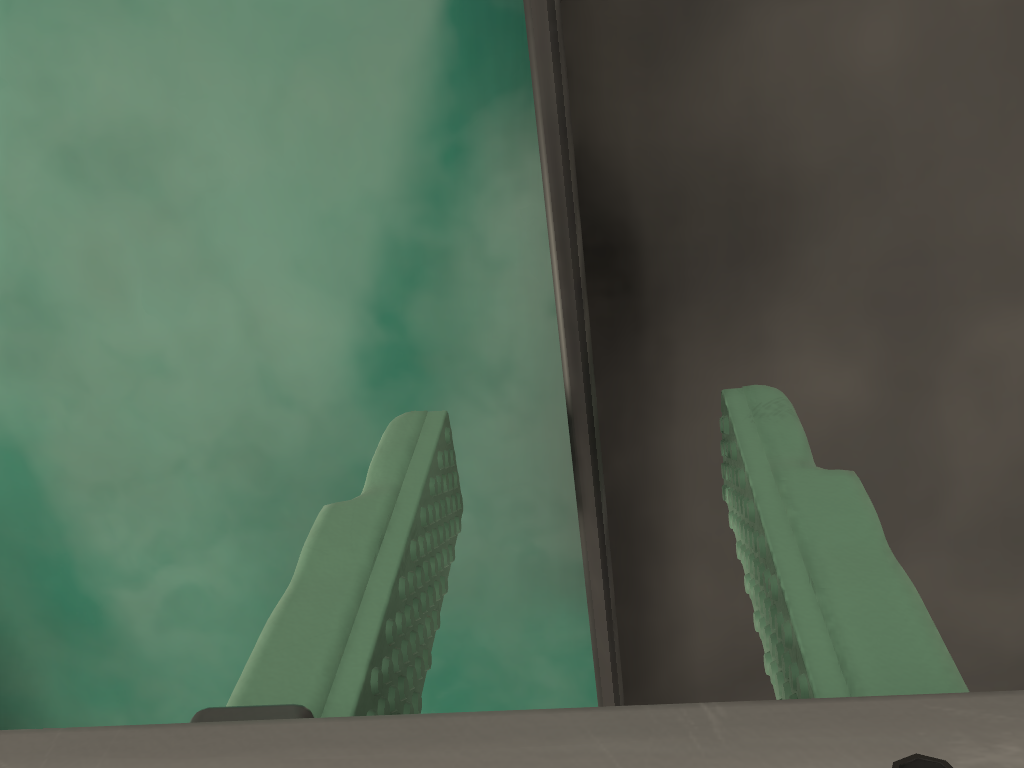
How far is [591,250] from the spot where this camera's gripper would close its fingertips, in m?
0.042

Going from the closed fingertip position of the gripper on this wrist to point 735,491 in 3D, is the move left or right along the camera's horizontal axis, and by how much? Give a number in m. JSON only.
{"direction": "right", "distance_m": 0.021}

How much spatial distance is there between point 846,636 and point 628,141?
0.345 ft

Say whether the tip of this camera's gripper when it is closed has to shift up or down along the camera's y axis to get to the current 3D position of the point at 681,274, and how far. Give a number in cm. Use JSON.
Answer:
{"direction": "up", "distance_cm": 3.2}

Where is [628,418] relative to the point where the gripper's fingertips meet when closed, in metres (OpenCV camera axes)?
(0.011, -0.004, 0.036)

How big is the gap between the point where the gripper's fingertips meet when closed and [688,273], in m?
0.044

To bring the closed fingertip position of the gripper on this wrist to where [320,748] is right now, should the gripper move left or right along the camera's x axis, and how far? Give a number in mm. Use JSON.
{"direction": "left", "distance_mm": 28}

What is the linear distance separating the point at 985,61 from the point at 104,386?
0.327m

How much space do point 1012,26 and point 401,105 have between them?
20.6 centimetres

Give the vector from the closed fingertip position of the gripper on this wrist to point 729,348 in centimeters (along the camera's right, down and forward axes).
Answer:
(3.1, -1.8, 2.8)

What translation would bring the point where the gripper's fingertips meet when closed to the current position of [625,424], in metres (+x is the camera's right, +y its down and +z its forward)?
(0.011, -0.003, 0.036)

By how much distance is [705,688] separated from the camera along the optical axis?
228 mm

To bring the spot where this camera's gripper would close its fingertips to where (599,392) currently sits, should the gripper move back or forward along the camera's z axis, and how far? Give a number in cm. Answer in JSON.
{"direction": "forward", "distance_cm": 3.3}

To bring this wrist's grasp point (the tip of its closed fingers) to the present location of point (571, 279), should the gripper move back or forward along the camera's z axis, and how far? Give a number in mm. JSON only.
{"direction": "back", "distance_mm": 25}

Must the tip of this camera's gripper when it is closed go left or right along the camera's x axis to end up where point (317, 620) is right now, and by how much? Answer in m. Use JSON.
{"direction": "left", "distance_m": 0.035}

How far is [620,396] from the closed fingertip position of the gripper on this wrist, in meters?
0.036

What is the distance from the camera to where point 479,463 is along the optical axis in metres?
0.383

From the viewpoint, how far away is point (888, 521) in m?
0.205

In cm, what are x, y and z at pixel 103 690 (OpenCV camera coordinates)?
(-19.0, 14.3, 44.6)

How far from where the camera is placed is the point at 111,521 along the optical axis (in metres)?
0.405
